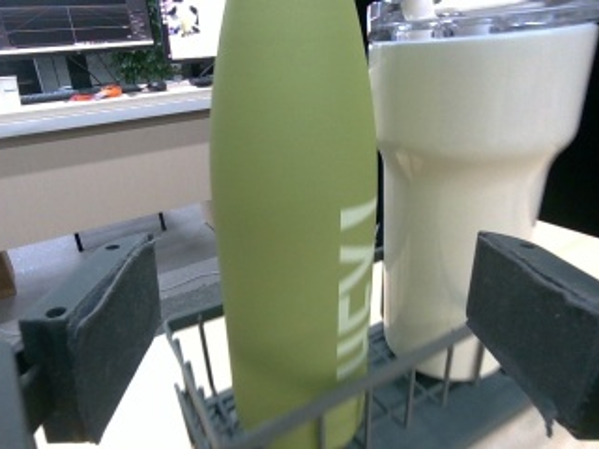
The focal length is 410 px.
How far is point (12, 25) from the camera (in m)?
1.398
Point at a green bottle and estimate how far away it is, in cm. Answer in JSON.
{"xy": [292, 216], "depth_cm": 14.2}
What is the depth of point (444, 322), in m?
0.224
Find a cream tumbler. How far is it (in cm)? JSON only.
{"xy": [472, 159], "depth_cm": 18.0}
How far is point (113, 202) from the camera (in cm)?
141.9
